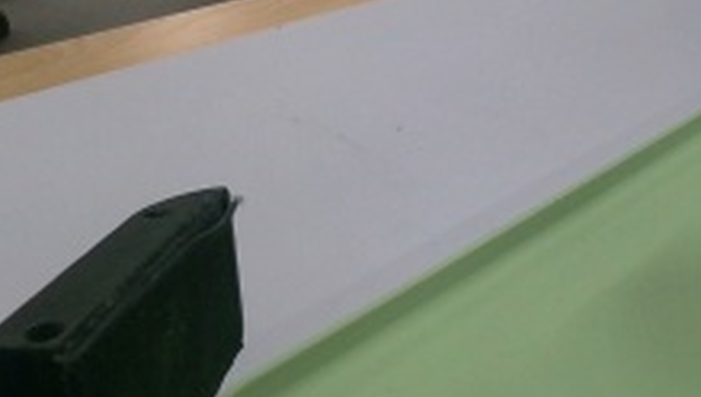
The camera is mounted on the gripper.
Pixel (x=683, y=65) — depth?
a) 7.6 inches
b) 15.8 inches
b
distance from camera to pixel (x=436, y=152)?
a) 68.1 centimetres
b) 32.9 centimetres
b
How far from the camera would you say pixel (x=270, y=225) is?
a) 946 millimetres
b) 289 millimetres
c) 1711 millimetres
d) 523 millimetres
b
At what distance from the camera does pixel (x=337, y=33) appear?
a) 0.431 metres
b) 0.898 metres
a
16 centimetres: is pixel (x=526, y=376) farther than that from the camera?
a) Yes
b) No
a
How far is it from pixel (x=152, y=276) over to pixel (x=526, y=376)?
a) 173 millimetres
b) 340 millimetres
a
